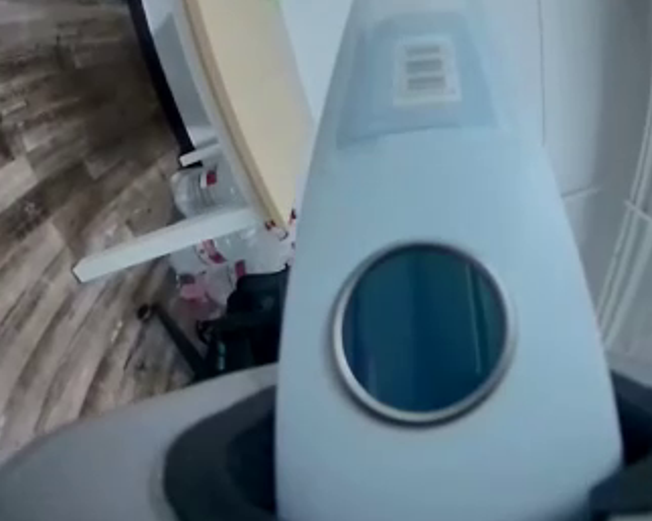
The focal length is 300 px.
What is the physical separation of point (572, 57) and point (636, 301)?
244.5 cm

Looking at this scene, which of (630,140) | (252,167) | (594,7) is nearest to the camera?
(252,167)

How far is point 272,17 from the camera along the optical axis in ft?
3.441

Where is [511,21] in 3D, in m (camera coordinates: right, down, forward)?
(0.930, -1.317, 1.136)

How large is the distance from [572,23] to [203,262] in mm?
2461

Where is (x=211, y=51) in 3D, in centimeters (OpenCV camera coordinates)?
(-26.0, -40.4, 55.7)

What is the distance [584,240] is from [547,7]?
6.891 feet

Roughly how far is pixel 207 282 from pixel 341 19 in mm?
1459

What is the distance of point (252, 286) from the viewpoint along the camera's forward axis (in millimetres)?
1218

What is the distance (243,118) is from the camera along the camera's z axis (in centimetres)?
68.3

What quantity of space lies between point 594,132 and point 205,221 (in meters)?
2.443

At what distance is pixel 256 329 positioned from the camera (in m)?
1.020

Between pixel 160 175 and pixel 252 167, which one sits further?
pixel 160 175

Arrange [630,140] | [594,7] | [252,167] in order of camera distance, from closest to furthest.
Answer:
[252,167], [594,7], [630,140]

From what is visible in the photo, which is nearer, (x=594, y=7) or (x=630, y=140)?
(x=594, y=7)

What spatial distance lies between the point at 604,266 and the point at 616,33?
95.60 inches

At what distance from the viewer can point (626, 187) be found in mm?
1776

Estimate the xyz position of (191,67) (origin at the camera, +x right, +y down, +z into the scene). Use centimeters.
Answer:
(-31.2, -38.7, 59.2)

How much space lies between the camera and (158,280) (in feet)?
4.587

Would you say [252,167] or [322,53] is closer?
[252,167]

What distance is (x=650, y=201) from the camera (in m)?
1.278

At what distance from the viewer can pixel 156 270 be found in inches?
55.02

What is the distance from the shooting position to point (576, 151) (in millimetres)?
1607
